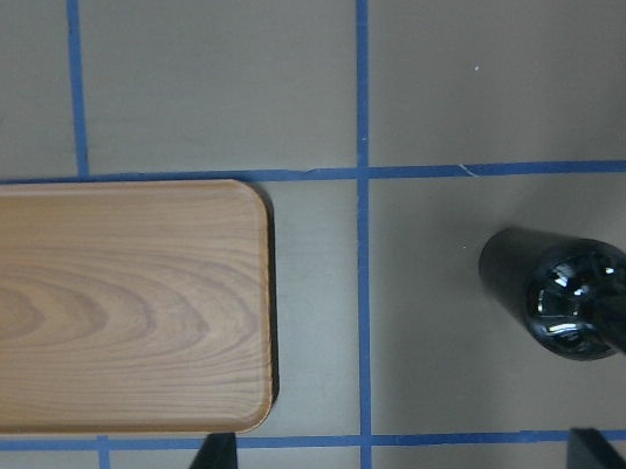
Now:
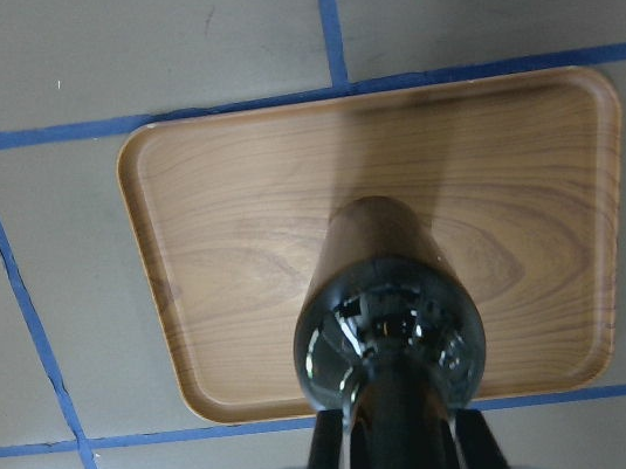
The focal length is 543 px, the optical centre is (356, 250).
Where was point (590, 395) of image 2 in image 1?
[266, 446]
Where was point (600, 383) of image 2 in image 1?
[274, 434]
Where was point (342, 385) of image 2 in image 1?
out of view
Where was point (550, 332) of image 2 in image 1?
[230, 383]
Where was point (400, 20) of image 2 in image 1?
[126, 138]
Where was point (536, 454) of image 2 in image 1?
out of view
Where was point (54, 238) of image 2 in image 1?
out of view
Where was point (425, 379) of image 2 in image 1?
out of view
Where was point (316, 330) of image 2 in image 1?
out of view
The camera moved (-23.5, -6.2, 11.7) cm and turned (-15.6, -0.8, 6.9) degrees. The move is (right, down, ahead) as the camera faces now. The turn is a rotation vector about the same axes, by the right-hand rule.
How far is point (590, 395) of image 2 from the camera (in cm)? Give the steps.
Same point in image 1: (266, 446)
Lens distortion: small
With the camera's turn undone = (266, 446) rotated by (15.6, 0.8, -6.9) degrees = (293, 299)
Shift in x = 293 − 590 = -297 px
Pixels from centre = 293 − 356 = -63 px
Depth = (focal length × move right − pixels from centre × move ahead) ÷ shift = (543 × (-23.5) − (-63) × 11.7) ÷ (-297) = (-12760.5 − (-737.1)) ÷ (-297) = -12023.4 ÷ (-297) = 40.5 cm
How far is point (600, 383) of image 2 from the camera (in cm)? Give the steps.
Same point in image 1: (274, 434)
Lens distortion: small
With the camera's turn undone = (274, 434) rotated by (15.6, 0.8, -6.9) degrees = (299, 287)
Shift in x = 299 − 600 = -301 px
Pixels from centre = 299 − 356 = -57 px
Depth = (focal length × move right − pixels from centre × move ahead) ÷ shift = (543 × (-23.5) − (-57) × 11.7) ÷ (-301) = (-12760.5 − (-666.9)) ÷ (-301) = -12093.6 ÷ (-301) = 40.2 cm
